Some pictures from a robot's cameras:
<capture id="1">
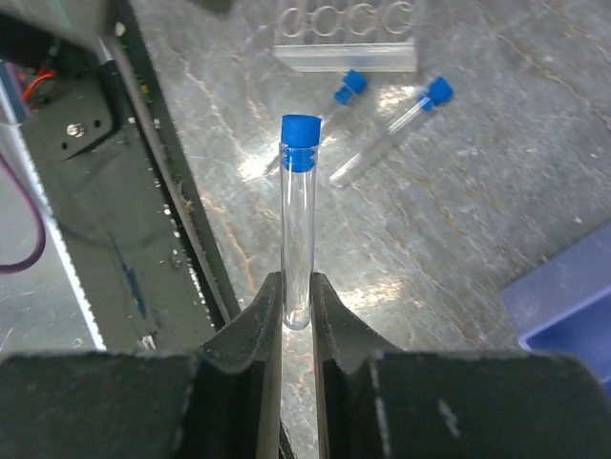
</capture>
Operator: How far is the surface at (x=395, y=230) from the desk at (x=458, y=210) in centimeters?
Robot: roughly 3.8 centimetres
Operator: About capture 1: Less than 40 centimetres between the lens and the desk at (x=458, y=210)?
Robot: yes
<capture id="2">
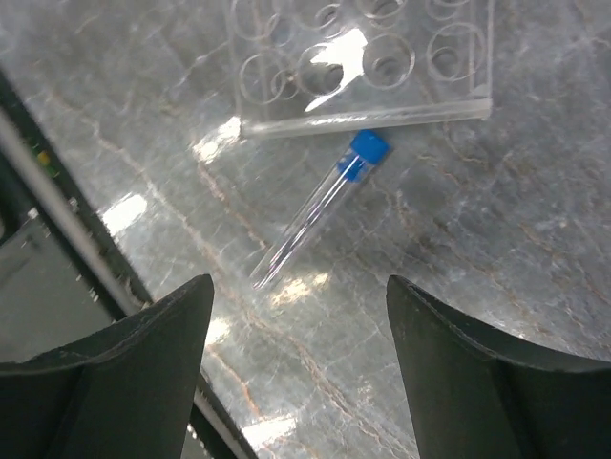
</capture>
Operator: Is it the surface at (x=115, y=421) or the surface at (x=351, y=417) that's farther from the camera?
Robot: the surface at (x=351, y=417)
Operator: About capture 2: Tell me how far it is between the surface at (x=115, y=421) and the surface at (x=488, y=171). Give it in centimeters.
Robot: roughly 13.8 centimetres
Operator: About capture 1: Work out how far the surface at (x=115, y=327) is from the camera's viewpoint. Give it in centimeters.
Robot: roughly 31.6 centimetres
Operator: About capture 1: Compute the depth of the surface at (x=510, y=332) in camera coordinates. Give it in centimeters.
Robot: roughly 21.6 centimetres
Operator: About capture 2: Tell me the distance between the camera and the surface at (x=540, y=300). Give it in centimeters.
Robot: roughly 14.8 centimetres
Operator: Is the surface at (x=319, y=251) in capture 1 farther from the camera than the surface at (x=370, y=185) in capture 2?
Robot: yes
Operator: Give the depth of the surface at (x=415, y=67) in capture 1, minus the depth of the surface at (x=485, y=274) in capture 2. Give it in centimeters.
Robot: 5.9 centimetres
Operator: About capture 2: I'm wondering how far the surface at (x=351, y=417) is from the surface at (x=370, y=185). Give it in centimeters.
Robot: roughly 11.7 centimetres
